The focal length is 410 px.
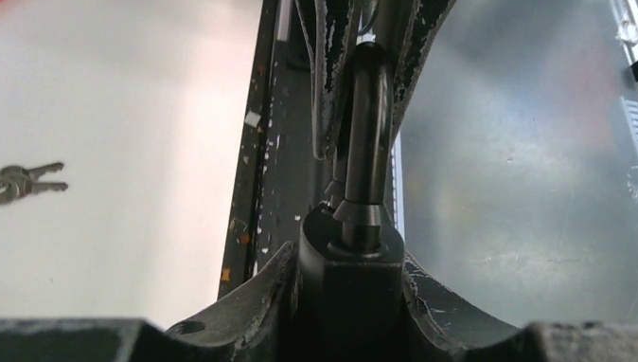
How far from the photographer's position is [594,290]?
0.38 metres

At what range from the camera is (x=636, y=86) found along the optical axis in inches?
21.36

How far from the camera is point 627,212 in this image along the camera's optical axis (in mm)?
438

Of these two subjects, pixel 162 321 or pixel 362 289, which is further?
pixel 162 321

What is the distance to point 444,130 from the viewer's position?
1.374 feet

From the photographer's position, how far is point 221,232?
323 millimetres

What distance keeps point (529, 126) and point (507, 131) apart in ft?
0.12

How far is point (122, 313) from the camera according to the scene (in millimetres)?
283

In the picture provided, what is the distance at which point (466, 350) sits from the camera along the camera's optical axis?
1.90 inches

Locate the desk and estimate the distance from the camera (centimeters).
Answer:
[118,83], 35.2 centimeters

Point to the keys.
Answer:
(6, 184)

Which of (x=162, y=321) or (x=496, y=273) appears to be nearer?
(x=162, y=321)

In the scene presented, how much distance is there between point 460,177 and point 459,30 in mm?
202

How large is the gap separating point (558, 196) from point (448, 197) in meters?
0.14

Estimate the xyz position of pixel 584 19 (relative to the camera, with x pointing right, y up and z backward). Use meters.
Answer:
(0.389, 0.237, -0.572)

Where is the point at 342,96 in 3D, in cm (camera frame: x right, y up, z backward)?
(0.5, 1.9, -9.4)

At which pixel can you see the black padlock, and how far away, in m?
[356,255], 0.087 m

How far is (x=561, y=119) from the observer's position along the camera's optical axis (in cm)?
47.2

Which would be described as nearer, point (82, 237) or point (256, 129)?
point (82, 237)

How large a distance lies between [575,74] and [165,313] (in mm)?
553
